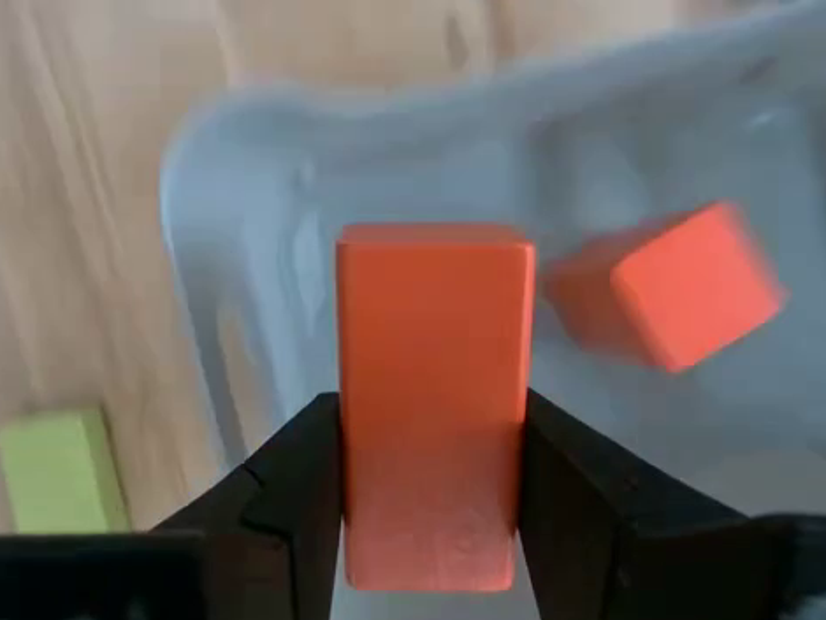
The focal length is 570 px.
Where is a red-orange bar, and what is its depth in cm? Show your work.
Pixel: (431, 352)
Opposite edges: (341, 408), (524, 408)
Apparent size = 524 − 341 = 183 px
Real size ≈ 2.8 cm
Distance = focal length × real size ÷ apparent size = 570 × 2.8 ÷ 183 = 8.7 cm
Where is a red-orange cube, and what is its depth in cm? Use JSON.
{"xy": [666, 287], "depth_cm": 13.1}
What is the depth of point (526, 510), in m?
0.09
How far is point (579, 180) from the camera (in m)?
0.20
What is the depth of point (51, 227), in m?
0.20
